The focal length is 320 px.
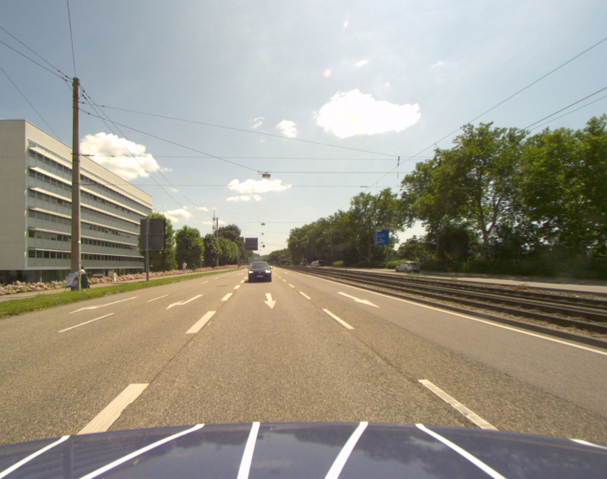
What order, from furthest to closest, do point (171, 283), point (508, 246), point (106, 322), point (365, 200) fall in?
1. point (365, 200)
2. point (508, 246)
3. point (171, 283)
4. point (106, 322)

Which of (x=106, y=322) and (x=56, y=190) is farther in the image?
(x=56, y=190)

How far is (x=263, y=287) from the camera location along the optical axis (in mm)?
19675

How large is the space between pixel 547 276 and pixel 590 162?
9.23 metres

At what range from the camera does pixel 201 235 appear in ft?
170

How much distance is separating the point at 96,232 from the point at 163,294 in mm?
64988

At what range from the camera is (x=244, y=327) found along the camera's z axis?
306 inches

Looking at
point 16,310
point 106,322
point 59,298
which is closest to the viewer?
point 106,322

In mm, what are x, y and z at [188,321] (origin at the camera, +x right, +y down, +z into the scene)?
(-3276, 2318, 8396)

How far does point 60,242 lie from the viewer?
178ft

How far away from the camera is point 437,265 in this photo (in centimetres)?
4666

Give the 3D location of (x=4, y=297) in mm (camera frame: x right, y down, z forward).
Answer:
(-15683, 2976, 14275)

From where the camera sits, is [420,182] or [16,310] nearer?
[16,310]

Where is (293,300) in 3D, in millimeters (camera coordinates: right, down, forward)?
(-554, 2598, 13325)

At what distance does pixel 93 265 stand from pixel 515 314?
7715 centimetres

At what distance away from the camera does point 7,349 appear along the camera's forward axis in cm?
563

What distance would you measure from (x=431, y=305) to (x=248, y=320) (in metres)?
6.96

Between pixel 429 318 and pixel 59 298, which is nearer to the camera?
pixel 429 318

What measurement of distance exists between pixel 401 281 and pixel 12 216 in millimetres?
59003

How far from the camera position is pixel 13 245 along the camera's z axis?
4536 cm

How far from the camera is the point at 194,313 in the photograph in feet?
32.7

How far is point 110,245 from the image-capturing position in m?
73.3

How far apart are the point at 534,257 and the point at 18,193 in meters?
70.8
